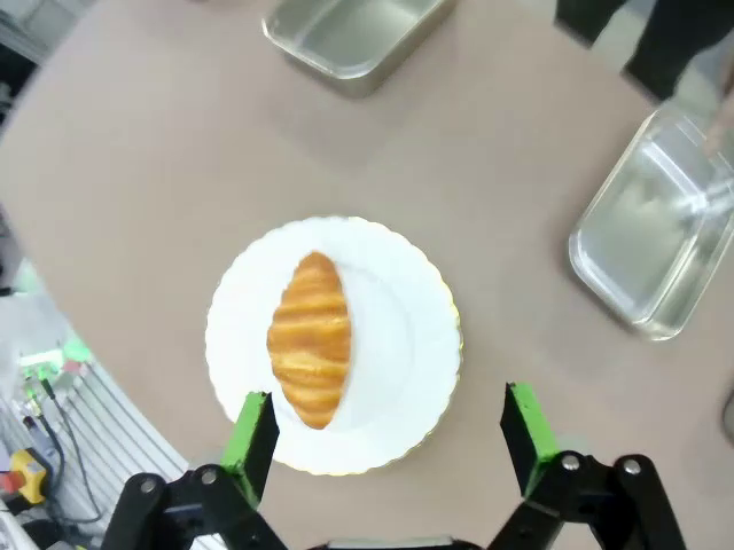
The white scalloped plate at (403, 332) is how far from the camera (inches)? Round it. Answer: About 13 inches.
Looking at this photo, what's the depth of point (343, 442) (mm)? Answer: Maybe 339 millimetres.
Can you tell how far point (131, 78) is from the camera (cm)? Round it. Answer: Maybe 40 centimetres.
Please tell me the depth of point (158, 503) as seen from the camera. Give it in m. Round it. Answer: It's 0.08 metres away.
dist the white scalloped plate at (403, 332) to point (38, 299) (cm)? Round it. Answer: Somewhere around 60 centimetres.
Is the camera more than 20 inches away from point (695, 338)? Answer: No
